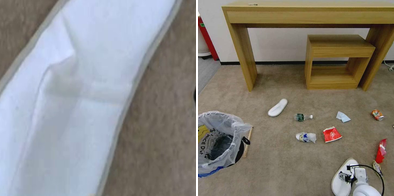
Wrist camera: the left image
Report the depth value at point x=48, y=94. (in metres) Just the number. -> 0.200
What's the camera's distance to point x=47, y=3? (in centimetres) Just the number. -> 23.3
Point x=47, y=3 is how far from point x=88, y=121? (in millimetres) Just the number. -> 91
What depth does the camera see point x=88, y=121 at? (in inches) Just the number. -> 8.5
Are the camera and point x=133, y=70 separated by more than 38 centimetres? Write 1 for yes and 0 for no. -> 0
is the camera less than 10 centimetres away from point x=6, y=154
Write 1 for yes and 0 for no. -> 0
